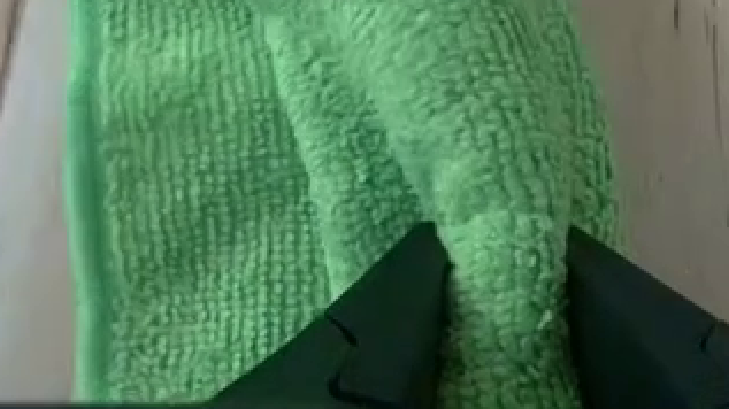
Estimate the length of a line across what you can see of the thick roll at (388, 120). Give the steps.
True size ≈ 8.5 cm
Edges: (68, 143), (598, 105)
Size in pixels = √((598 - 68)² + (143 - 105)²) = 531 px
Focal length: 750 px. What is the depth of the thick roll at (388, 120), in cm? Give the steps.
Distance from the camera = focal length · true size / size in pixels = 750 · 8.5 / 531 = 12.0 cm
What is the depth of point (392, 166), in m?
0.11
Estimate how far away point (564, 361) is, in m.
0.09
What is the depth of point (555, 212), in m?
0.10
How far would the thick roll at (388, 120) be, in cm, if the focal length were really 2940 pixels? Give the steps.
Distance from the camera = focal length · true size / size in pixels = 2940 · 8.5 / 531 = 47.1 cm
